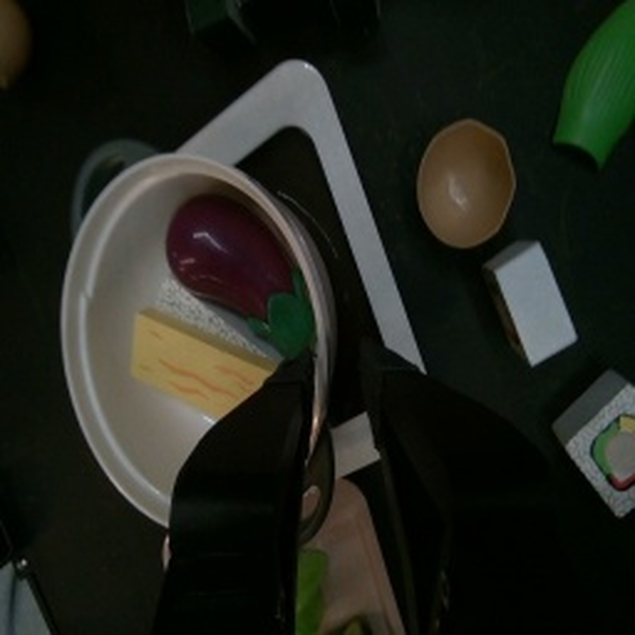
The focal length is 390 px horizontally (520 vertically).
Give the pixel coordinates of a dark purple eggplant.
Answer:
[229, 256]

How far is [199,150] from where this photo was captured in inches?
8.84

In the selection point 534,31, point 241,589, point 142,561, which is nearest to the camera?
point 241,589

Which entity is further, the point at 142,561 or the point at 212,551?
the point at 142,561

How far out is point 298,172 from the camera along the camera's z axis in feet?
0.722

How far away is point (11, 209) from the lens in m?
0.270

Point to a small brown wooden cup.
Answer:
[465, 179]

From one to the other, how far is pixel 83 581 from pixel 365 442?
23.4 cm

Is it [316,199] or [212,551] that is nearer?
[212,551]

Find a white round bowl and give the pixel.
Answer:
[110,373]

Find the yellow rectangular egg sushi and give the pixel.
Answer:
(204, 360)

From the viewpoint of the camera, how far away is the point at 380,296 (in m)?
0.211

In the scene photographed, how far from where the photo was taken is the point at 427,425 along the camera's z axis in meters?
0.087

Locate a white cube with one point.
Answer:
(532, 301)

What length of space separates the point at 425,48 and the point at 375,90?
3.1 cm

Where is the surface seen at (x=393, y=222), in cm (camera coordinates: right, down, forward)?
(4.1, -3.9, 21.9)

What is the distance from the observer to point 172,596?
2.60 inches

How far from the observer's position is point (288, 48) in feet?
0.732

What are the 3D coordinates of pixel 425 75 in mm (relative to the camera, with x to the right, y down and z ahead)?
(58, -99, 212)

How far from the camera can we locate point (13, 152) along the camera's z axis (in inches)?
10.47

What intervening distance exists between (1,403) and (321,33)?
0.304 m

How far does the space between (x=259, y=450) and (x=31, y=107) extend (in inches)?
11.20
